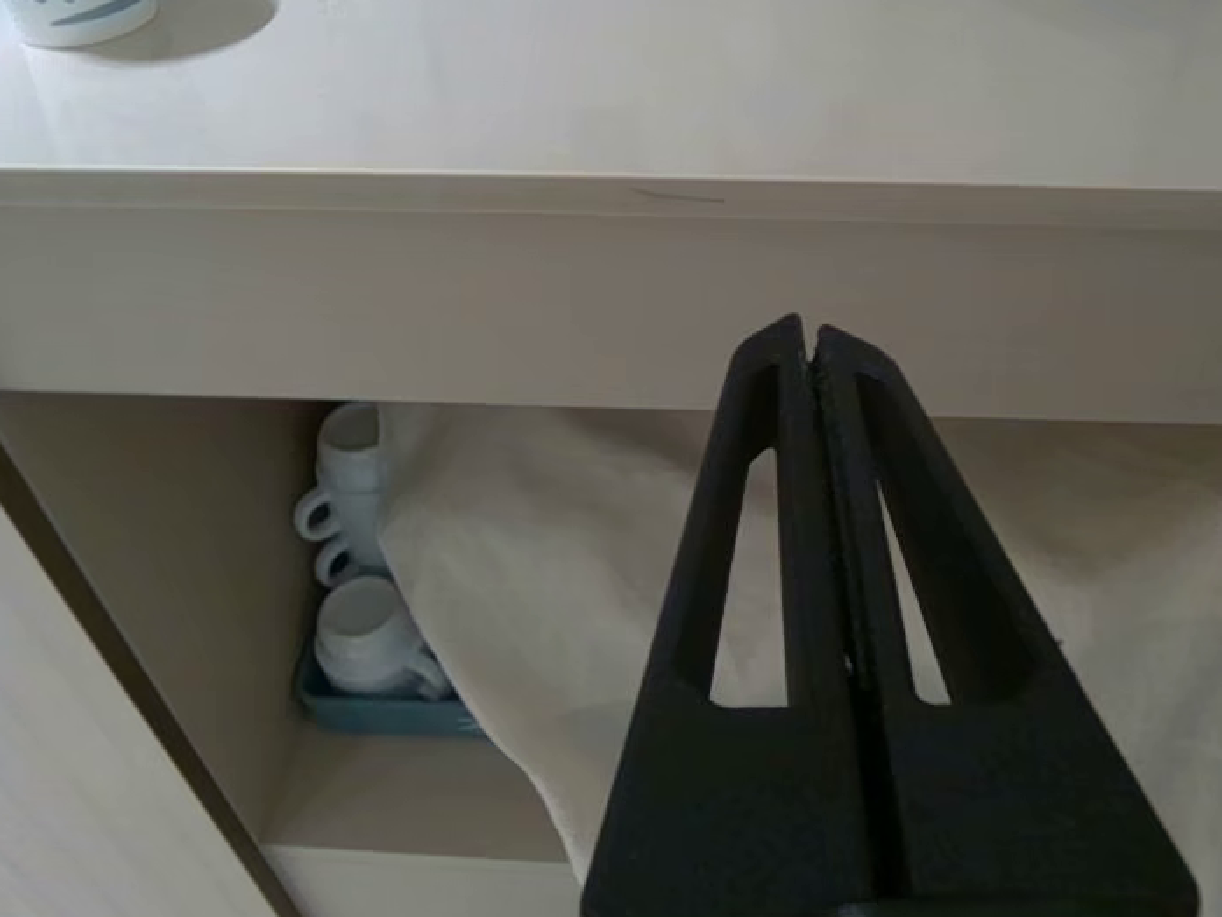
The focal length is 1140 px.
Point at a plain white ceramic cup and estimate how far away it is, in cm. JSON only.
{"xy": [370, 653], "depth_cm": 72.9}
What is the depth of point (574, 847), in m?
0.66
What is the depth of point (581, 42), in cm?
41.9
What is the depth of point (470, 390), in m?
0.42
